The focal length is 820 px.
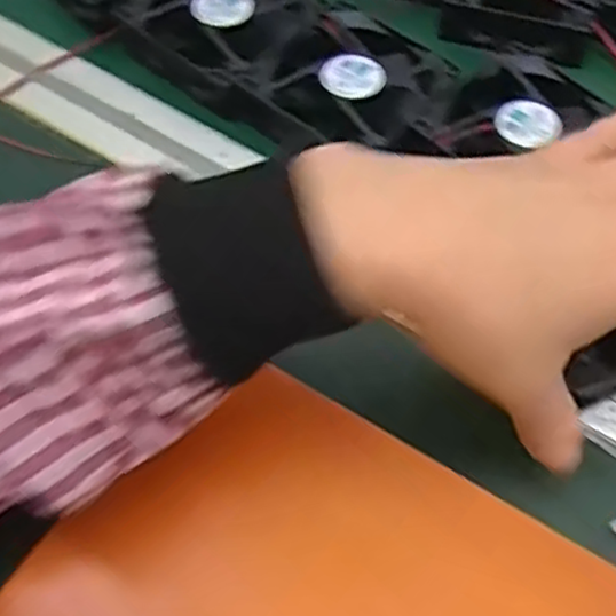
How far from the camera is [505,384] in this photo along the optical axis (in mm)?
250

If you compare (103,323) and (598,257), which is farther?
(598,257)

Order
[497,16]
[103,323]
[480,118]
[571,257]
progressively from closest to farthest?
[103,323], [571,257], [480,118], [497,16]

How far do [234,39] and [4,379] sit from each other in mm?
253

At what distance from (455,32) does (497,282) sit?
25.4 cm

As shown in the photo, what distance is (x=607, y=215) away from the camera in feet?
0.794

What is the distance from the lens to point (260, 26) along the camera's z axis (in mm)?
424

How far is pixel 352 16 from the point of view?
0.426 m

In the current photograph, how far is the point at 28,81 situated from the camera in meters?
0.435

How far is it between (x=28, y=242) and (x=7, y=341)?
29 millimetres

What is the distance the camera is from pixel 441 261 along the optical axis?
227mm

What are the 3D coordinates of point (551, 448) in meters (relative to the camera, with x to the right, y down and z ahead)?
(0.086, 0.050, 0.283)

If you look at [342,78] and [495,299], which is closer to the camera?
[495,299]

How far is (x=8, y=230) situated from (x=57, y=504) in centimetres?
7.8

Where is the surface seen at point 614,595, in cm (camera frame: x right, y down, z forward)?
(10.8, 10.1, 27.7)

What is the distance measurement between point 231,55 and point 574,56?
7.22 inches

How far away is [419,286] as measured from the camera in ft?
0.746

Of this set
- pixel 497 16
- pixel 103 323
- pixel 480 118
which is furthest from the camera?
pixel 497 16

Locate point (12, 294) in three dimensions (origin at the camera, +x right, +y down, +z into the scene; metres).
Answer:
(-0.077, -0.003, 0.223)

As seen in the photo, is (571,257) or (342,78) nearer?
(571,257)

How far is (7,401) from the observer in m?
0.226

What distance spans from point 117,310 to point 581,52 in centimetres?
33.3

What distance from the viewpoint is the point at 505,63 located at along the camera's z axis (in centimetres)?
40.3
